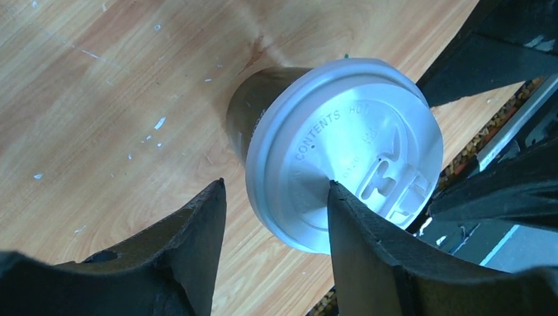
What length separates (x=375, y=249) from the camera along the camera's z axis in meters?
0.081

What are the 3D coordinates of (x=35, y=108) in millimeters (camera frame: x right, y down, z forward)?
(-126, -26, 182)

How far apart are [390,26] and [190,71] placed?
0.480 feet

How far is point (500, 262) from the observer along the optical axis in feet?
1.398

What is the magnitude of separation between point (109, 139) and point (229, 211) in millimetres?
92

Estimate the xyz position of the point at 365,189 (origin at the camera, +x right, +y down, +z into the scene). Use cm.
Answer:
(3.8, 1.4, 15.7)

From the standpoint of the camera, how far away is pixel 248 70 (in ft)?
0.730

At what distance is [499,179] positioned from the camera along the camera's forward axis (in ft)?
0.390

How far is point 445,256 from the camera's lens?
0.254ft

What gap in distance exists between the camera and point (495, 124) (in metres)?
0.365

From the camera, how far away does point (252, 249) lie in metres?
0.271

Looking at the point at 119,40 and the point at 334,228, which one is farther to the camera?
the point at 119,40

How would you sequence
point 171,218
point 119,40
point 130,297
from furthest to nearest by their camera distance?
point 119,40
point 171,218
point 130,297

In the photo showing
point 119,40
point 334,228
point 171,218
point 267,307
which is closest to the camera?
point 171,218

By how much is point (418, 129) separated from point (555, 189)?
0.053 meters

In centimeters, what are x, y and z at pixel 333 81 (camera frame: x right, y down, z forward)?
(2.1, -2.9, 13.6)

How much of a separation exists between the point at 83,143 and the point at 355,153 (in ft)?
0.488

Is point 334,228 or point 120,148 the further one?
point 120,148

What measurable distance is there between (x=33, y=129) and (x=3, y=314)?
0.187 meters

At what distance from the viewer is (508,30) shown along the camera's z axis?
0.141m

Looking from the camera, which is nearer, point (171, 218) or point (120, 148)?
point (171, 218)

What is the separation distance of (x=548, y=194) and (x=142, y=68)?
0.193 m

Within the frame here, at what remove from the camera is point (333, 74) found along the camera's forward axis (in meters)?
0.136
